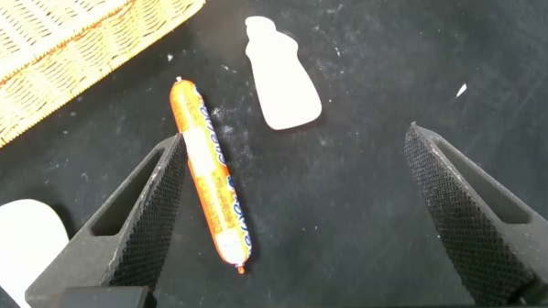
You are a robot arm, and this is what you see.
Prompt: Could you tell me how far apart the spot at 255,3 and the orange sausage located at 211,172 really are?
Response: 20.3 centimetres

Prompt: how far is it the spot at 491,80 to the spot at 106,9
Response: 40.2 centimetres

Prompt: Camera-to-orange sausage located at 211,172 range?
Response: 24.1 centimetres

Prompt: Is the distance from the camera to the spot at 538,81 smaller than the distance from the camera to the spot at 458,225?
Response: no

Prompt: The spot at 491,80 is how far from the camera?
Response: 34.3 centimetres

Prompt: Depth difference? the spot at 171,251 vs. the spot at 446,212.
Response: 14.8 centimetres

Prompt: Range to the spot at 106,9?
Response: 22.4 centimetres

